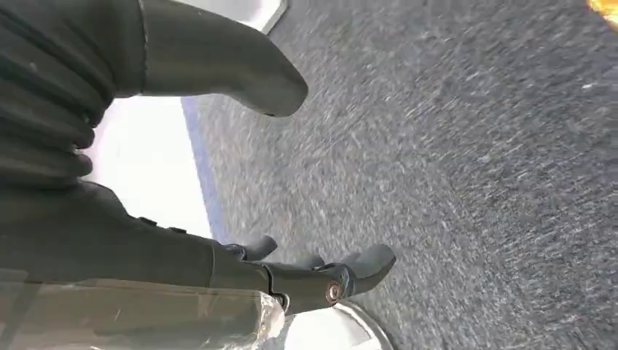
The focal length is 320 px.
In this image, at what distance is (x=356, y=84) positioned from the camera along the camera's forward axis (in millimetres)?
815

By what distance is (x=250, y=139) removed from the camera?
111.9 centimetres

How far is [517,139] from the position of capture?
559 mm

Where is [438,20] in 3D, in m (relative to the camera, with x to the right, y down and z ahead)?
(0.277, -0.337, 0.674)

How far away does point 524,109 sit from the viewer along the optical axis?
555 mm

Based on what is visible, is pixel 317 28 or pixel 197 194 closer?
pixel 317 28

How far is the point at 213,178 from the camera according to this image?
1280mm

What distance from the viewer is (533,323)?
0.53 m

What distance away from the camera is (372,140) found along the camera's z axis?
769 mm

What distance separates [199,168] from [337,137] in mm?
756

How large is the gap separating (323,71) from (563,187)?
0.62 metres

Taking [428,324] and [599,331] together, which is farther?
[428,324]

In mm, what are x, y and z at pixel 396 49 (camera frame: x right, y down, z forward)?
(204, -299, 739)

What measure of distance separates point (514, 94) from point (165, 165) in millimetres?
1492

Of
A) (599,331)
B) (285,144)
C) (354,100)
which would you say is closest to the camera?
(599,331)

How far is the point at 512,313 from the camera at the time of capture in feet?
1.79

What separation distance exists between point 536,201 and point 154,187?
5.357 ft

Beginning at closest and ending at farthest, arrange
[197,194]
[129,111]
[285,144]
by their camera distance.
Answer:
[285,144] → [197,194] → [129,111]

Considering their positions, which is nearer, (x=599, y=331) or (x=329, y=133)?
(x=599, y=331)

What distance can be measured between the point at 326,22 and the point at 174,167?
999mm

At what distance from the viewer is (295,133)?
0.96 m

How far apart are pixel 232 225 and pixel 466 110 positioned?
86.1 centimetres

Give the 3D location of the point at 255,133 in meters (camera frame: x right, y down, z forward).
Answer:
(-0.188, -0.151, 1.098)
